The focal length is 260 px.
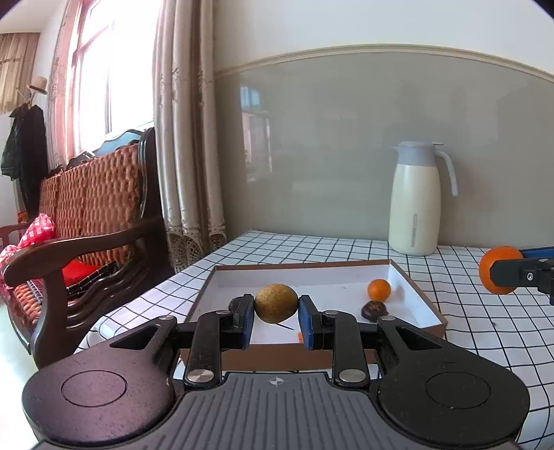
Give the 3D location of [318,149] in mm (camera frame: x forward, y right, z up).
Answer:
(709, 119, 258)

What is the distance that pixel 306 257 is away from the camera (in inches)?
24.18

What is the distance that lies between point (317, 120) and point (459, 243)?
54.7 cm

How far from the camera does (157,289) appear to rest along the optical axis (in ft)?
1.559

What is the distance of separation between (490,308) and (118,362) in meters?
0.507

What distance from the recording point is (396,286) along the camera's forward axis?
42.2 centimetres

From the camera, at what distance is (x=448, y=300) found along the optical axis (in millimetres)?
379

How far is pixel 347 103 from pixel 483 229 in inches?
21.07

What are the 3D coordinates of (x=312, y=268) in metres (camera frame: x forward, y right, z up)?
(0.467, 0.064, -0.053)

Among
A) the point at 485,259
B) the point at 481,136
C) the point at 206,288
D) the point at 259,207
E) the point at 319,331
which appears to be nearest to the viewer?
the point at 319,331

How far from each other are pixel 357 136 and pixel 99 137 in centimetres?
148.7

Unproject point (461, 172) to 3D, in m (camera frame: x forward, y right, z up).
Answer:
(0.563, 0.502, 0.183)

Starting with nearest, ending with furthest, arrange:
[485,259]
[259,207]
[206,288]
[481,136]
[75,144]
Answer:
1. [485,259]
2. [206,288]
3. [481,136]
4. [259,207]
5. [75,144]

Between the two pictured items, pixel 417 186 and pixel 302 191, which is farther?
pixel 302 191

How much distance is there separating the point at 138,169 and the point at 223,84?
42.6 centimetres

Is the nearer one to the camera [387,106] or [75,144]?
[387,106]

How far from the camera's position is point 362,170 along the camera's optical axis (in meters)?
0.677

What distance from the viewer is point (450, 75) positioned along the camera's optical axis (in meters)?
0.486

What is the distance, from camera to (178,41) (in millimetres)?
607

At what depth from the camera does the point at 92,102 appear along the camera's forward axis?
4.047 feet

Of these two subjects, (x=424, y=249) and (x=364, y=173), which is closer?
(x=424, y=249)

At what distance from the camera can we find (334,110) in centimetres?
65.7

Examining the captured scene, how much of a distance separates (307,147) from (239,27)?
52.5 cm
